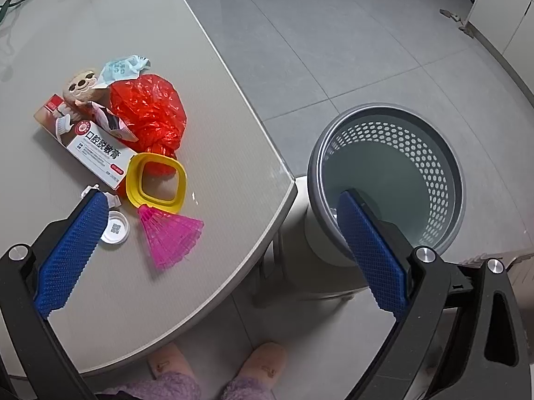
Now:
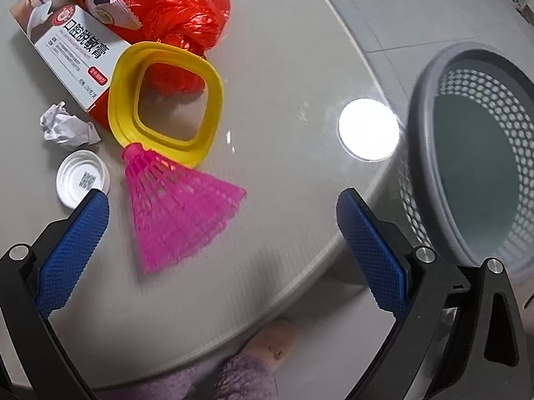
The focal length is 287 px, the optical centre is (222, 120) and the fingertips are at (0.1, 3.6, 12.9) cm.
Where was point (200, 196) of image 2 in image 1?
[180, 228]
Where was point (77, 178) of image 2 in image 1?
[109, 227]
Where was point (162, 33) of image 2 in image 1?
[150, 144]
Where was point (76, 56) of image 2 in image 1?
[99, 157]
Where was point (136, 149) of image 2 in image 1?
[145, 207]
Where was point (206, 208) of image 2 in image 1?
[184, 234]
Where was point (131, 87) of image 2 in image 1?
[137, 175]
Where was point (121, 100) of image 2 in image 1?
[132, 182]
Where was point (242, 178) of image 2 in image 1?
[202, 217]
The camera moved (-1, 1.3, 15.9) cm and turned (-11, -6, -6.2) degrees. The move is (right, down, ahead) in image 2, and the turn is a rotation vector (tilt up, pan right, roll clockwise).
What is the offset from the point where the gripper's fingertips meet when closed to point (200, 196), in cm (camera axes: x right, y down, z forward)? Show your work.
Same point in image 1: (180, 228)
Lens distortion: too large to triangulate
Depth ≈ 14.8 cm
Right of the camera = (x - centre x) × depth / focal length = (200 - 222) × 14.8 / 287 = -1.1 cm
Down from the camera = (y - centre y) × depth / focal length = (196 - 120) × 14.8 / 287 = 3.9 cm
From the fingertips = (right, down, depth) - fingertips = (-1.1, 3.9, 14.8) - (0.1, 3.6, 12.9) = (-1.2, 0.3, 1.9) cm
Between the fingers? no
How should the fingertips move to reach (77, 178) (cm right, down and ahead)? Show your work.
Same point in image 1: (109, 227)
Lens distortion: too large to triangulate
Depth ≈ 18.1 cm
Right of the camera ≈ -10.2 cm
Down from the camera ≈ 4.1 cm
From the fingertips = (right, down, depth) - fingertips = (-10.2, 4.1, 18.1) - (0.1, 3.6, 12.9) = (-10.3, 0.5, 5.2) cm
Between the fingers? no
